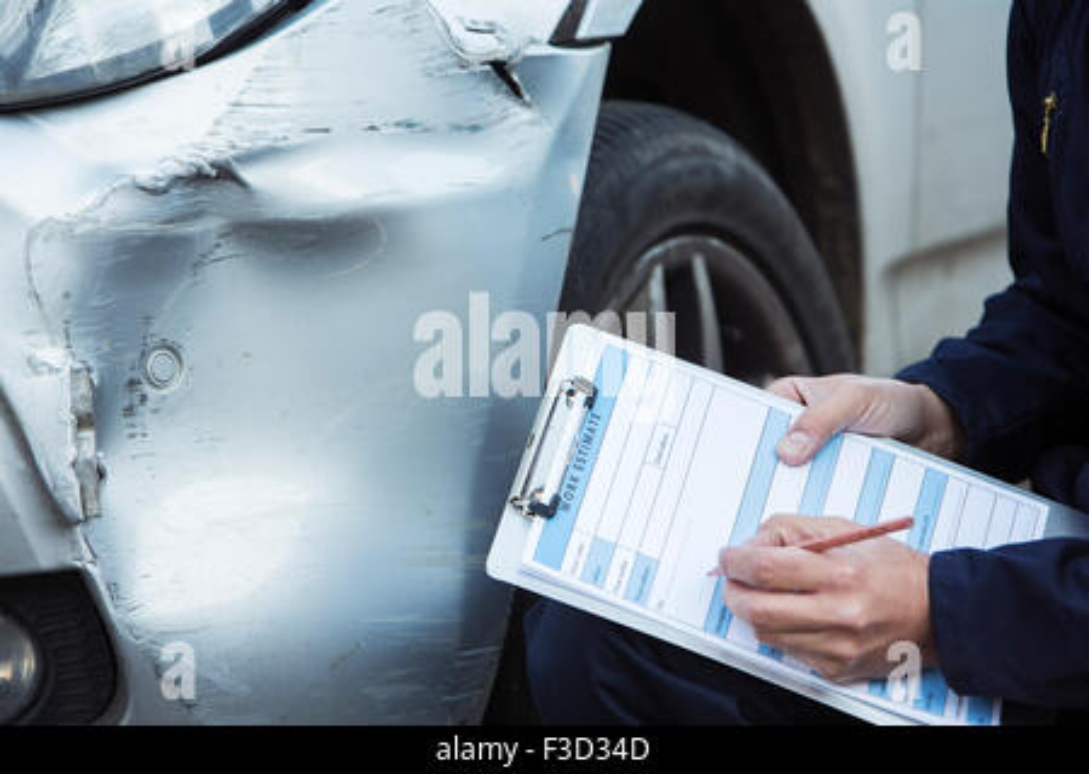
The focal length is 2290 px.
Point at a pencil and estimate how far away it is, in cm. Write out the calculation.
Position in the image: (848, 538)
Edge pixels: (707, 574), (913, 521)
Span in pixels = √((913 - 707)² + (574 - 521)²) = 213 px
Physical span ≈ 12.3 cm
Depth = focal length · physical span / span in pixels = 2290 · 12.3 / 213 = 132.2 cm
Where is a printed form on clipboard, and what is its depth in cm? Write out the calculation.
Position in the image: (712, 492)
Edge pixels: (523, 458), (1041, 535)
Span in pixels = √((1041 - 523)² + (535 - 458)²) = 524 px
Physical span ≈ 31.8 cm
Depth = focal length · physical span / span in pixels = 2290 · 31.8 / 524 = 139.0 cm
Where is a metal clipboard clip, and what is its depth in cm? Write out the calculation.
Position in the image: (555, 448)
Edge pixels: (528, 516), (582, 378)
Span in pixels = √((582 - 528)² + (516 - 378)²) = 148 px
Physical span ≈ 8.9 cm
Depth = focal length · physical span / span in pixels = 2290 · 8.9 / 148 = 137.7 cm
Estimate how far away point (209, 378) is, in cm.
135.6
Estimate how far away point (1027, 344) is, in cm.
155.6
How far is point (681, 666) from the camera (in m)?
1.415
